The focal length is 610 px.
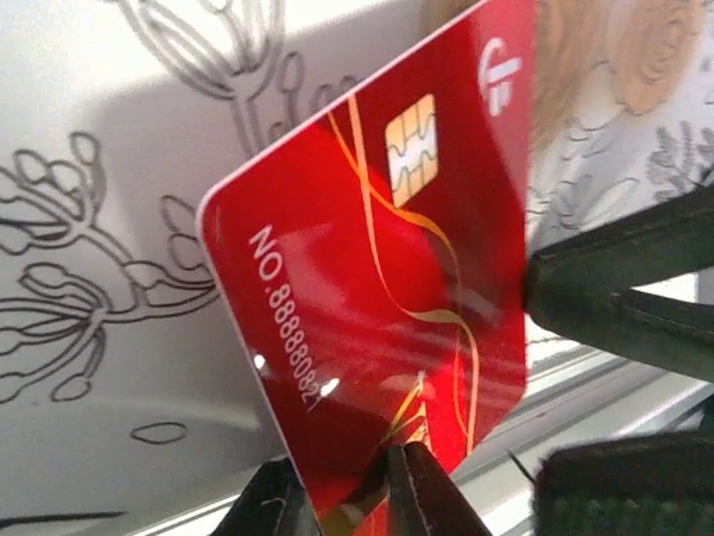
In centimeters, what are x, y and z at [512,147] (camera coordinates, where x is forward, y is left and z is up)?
(8.6, -2.2, 1.7)

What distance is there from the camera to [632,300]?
10.8 cm

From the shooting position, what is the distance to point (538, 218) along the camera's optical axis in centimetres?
10.3

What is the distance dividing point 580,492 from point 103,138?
6.4 cm

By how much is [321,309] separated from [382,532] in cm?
5.3

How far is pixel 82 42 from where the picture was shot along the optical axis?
0.153 ft

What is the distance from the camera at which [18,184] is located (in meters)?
0.05

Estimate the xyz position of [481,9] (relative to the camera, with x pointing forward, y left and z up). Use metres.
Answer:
(0.069, -0.014, 0.030)

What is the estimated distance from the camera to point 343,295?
71 mm

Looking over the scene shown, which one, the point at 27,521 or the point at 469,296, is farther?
the point at 469,296

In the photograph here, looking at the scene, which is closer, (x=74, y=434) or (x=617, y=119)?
(x=74, y=434)

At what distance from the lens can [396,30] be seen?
67 millimetres

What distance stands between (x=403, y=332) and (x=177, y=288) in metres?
0.03

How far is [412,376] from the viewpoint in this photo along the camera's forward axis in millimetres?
89

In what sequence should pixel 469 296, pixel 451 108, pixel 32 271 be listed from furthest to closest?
pixel 469 296 > pixel 451 108 > pixel 32 271

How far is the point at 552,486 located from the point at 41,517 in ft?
0.19

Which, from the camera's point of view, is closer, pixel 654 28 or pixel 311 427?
pixel 311 427

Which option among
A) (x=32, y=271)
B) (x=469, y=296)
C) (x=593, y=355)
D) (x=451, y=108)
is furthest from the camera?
(x=593, y=355)

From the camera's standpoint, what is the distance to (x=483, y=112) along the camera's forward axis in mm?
78

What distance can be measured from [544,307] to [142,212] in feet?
0.25

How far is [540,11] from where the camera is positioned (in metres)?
0.08

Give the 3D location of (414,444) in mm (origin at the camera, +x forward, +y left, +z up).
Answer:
(88, -8, -25)

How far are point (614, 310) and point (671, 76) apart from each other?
46 millimetres
